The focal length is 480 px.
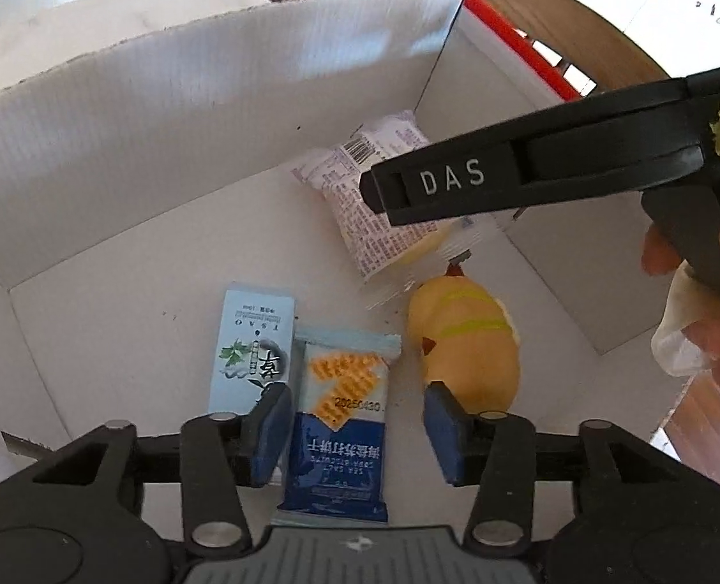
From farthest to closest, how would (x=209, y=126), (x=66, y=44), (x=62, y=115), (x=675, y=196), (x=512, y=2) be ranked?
(x=512, y=2) > (x=66, y=44) > (x=209, y=126) > (x=62, y=115) > (x=675, y=196)

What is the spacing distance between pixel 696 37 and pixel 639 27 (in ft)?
0.720

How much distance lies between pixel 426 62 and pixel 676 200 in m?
0.198

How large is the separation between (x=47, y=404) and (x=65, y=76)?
140mm

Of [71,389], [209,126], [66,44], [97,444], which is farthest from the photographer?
[66,44]

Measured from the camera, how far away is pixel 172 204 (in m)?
0.243

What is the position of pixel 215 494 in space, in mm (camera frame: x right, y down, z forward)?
(-24, 34, 72)

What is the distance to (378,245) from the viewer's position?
0.723ft

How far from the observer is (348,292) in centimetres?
25.0

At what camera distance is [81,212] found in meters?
0.201

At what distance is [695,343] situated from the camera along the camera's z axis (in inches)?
4.58

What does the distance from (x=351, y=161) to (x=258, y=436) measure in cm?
16.7

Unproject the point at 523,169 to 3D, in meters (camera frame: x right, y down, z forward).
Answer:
(0.036, -0.027, 0.100)

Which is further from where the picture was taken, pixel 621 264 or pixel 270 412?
pixel 621 264

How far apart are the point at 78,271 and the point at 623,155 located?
0.239 metres

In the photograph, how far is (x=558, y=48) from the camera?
486mm

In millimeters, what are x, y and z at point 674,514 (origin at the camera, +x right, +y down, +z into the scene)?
(48, 35, 56)

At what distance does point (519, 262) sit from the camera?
0.282 metres

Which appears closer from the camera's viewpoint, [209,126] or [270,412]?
[270,412]

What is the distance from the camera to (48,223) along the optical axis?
0.190 metres

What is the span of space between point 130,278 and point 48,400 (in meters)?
0.075

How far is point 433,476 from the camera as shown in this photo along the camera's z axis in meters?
0.214

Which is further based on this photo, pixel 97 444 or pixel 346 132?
pixel 346 132
